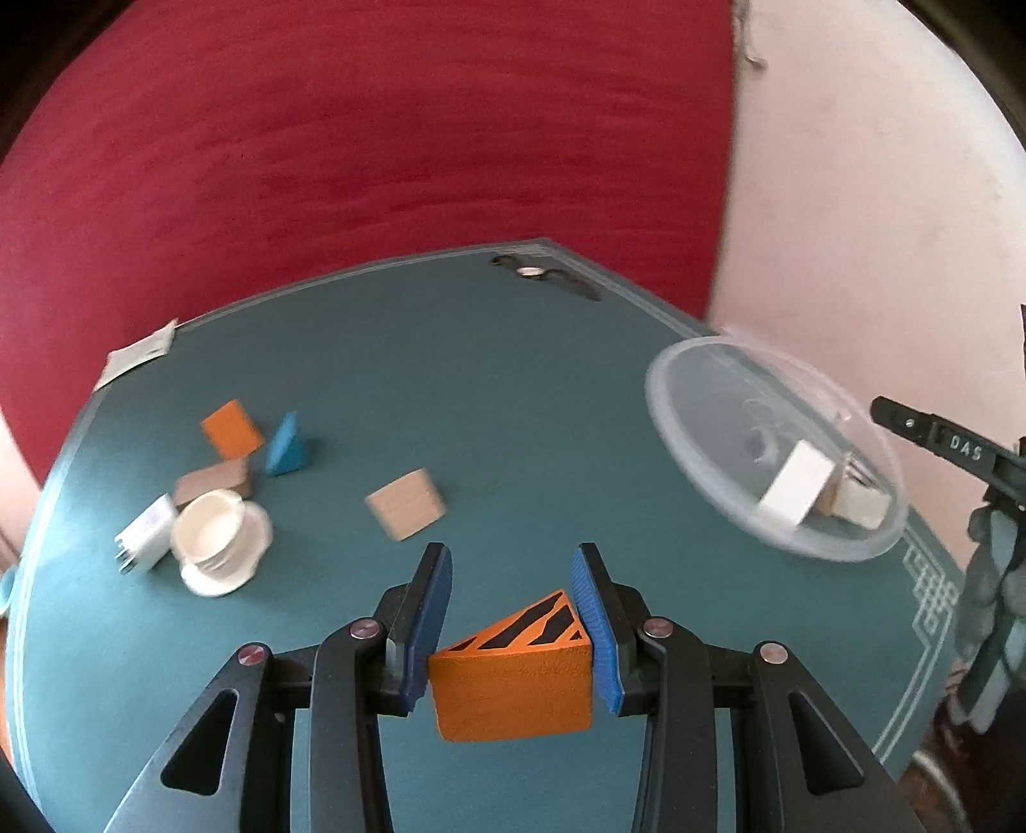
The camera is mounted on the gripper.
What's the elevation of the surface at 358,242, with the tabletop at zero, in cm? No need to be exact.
about 4 cm
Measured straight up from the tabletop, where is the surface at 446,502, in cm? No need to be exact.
about 0 cm
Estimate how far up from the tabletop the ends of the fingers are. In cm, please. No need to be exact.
about 6 cm
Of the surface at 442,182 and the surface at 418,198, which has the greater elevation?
the surface at 442,182
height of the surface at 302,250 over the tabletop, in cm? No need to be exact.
about 5 cm
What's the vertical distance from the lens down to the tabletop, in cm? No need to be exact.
about 17 cm
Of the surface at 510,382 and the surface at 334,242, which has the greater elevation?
the surface at 334,242
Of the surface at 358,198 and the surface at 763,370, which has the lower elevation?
the surface at 763,370
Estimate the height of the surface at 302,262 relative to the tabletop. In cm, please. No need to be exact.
about 3 cm
